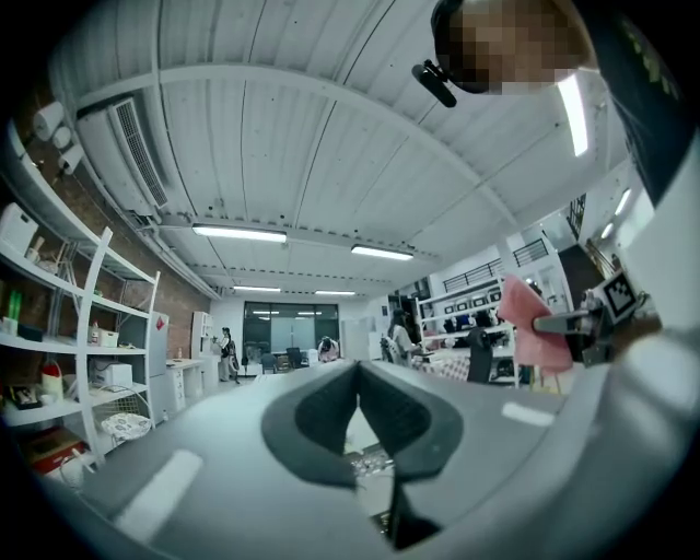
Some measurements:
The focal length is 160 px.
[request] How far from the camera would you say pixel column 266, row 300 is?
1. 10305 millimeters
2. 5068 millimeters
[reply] 2
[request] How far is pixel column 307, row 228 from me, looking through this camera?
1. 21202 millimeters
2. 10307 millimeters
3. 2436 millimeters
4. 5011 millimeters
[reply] 3
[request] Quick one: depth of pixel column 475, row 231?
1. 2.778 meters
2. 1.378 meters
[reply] 1
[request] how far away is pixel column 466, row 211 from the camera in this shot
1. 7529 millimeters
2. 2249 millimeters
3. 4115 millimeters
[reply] 2
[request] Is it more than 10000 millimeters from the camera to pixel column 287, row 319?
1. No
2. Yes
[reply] 1
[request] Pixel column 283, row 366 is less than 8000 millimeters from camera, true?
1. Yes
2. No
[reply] 1
